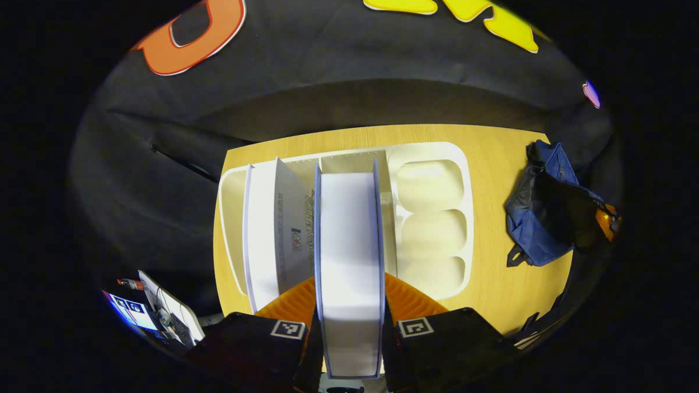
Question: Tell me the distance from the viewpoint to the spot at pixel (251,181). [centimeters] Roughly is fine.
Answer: Around 16cm.

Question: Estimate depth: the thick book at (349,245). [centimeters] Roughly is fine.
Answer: Around 11cm.

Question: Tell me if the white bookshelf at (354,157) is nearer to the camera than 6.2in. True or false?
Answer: False.

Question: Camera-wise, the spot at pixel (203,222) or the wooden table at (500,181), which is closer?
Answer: The wooden table at (500,181).

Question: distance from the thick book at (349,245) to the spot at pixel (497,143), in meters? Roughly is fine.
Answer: Around 0.51m.

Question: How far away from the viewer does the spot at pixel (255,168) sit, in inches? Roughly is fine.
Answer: Around 6in.

